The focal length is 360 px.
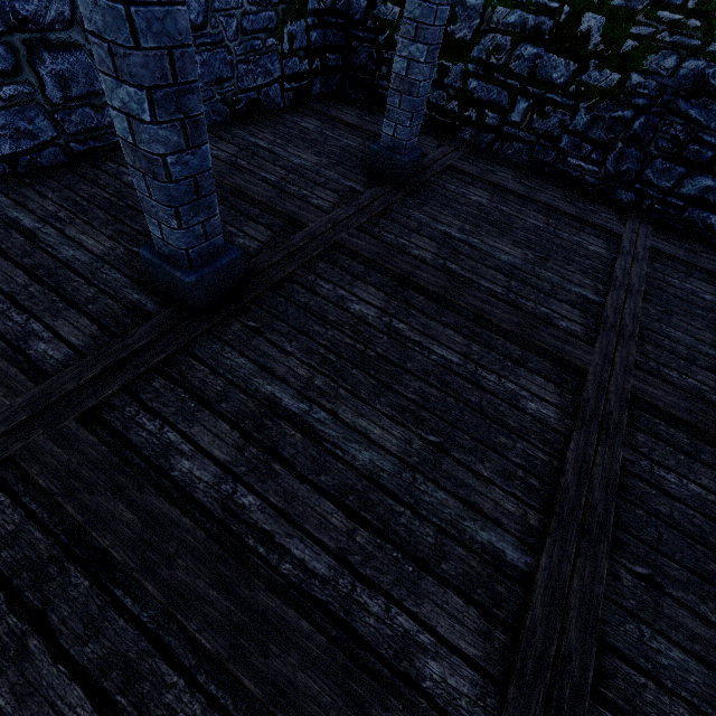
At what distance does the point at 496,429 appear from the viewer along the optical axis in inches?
101

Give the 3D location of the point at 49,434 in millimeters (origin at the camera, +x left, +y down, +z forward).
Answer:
(1752, 436, 2035)

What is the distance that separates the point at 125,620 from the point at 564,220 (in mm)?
5955

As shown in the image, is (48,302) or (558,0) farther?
(558,0)

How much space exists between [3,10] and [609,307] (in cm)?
614

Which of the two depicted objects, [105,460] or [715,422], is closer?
[105,460]

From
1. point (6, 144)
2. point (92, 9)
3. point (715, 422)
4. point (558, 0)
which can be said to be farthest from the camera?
point (558, 0)

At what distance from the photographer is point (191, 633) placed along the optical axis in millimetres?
1606

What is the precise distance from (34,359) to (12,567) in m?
1.29

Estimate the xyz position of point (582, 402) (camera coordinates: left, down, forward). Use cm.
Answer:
(-176, 35, 280)

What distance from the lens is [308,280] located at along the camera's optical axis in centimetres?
330

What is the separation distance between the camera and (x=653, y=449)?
2656mm

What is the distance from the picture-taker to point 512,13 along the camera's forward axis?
5090mm

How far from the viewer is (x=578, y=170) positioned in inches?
222

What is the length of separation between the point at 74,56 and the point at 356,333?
4.02 m

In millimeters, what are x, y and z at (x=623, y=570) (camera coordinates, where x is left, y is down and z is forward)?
(-1534, 1224, 2066)

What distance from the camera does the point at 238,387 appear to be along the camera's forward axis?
2475mm

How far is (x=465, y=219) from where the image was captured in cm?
451

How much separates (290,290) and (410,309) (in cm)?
109

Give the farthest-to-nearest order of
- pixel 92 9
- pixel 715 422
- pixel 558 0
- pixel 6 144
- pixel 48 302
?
pixel 558 0 → pixel 6 144 → pixel 715 422 → pixel 48 302 → pixel 92 9

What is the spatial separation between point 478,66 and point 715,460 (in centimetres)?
618

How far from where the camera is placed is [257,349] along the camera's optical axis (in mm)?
2693

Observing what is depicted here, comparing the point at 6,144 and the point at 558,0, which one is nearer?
the point at 6,144
